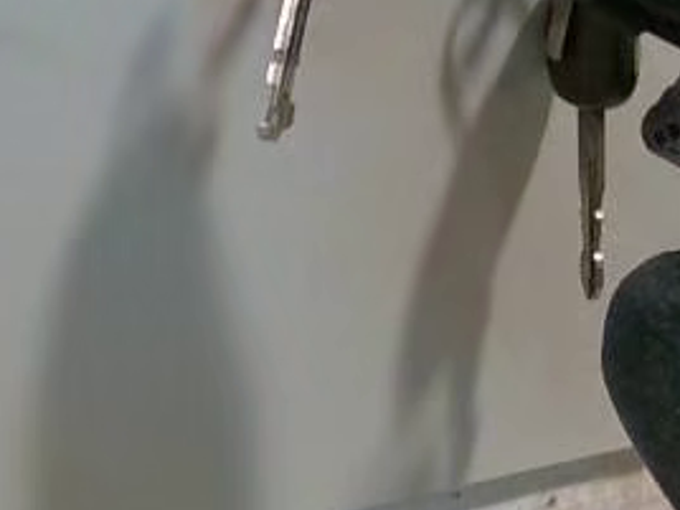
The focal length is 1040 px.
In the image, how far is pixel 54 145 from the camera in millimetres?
208

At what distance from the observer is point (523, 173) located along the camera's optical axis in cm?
26.6

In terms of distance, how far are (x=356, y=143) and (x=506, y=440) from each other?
103 mm

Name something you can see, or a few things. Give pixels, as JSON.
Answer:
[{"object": "separate dark-headed key", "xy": [587, 138]}]

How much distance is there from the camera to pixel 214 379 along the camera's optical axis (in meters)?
0.24

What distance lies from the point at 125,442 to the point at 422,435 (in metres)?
0.08

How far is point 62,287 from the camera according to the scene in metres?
0.22

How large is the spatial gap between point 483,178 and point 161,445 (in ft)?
0.33

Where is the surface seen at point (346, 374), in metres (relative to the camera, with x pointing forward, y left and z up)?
(0.261, -0.001, -0.030)

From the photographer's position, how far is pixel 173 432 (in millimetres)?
244

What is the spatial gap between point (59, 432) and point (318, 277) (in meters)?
0.07

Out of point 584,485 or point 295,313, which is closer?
point 295,313

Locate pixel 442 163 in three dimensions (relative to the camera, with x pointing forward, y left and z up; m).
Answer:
(0.254, -0.024, 0.022)

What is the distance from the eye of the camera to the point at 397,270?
258mm

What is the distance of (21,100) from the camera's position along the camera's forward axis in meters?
0.20

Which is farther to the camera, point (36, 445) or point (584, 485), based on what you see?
point (584, 485)

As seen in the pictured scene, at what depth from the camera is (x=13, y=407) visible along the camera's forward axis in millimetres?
222
